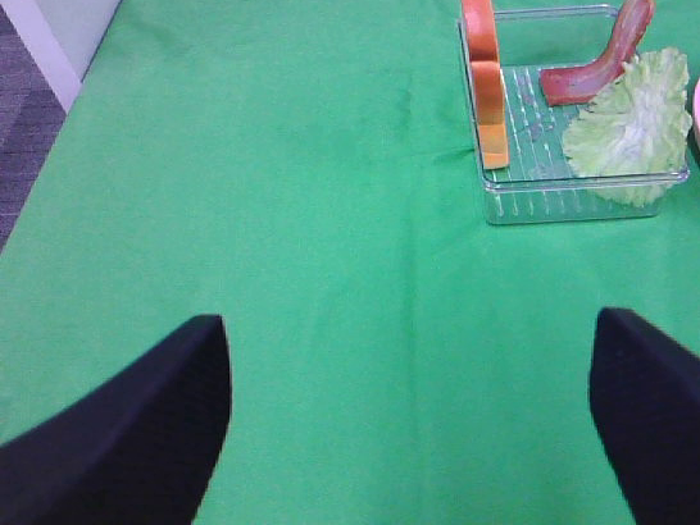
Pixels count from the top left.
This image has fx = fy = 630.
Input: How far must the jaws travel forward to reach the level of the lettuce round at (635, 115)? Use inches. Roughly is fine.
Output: Along where the gripper points, the separation between its tips and the lettuce round at (635, 115) is 14 in.
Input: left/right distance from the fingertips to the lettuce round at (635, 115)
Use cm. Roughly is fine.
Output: To be in line with the lettuce round at (635, 115), the fingertips should slide 17 cm to the right.
